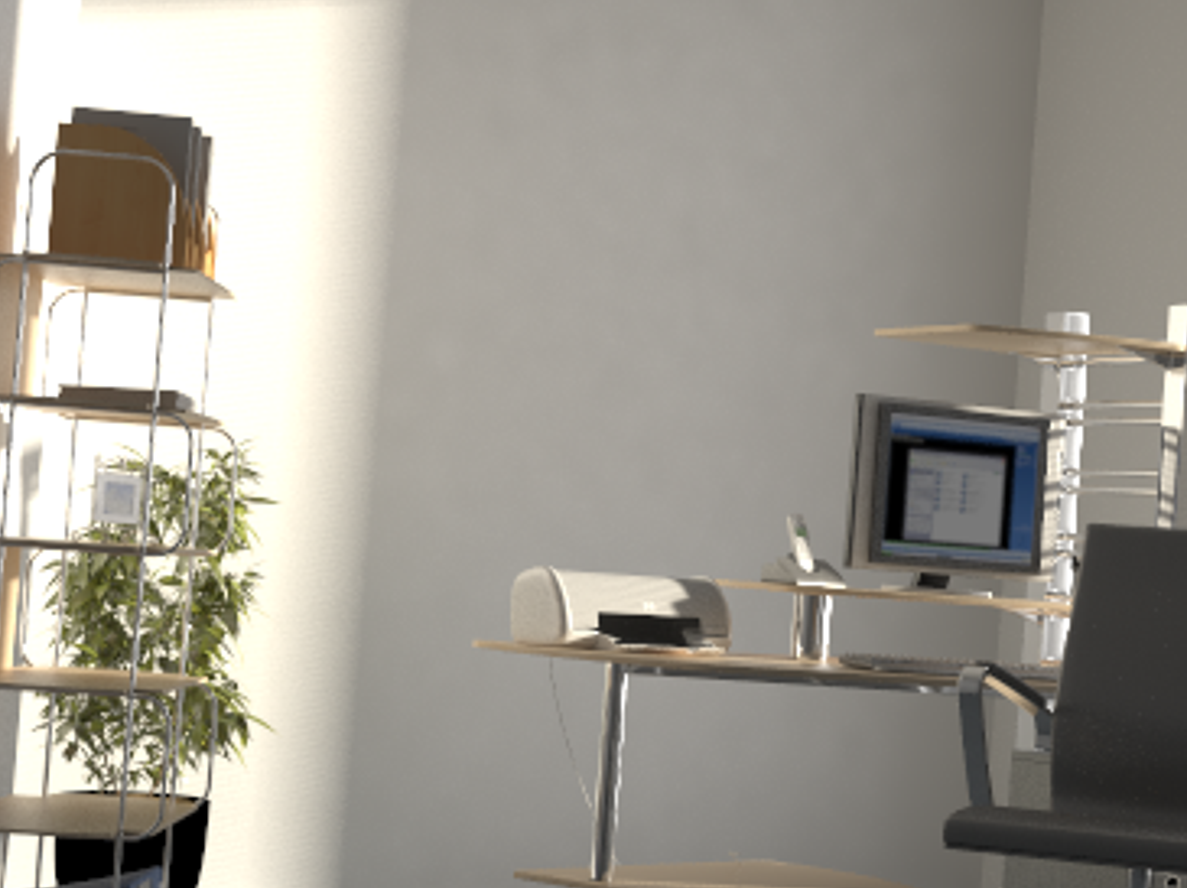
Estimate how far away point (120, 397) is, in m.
5.414
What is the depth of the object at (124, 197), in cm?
529.0
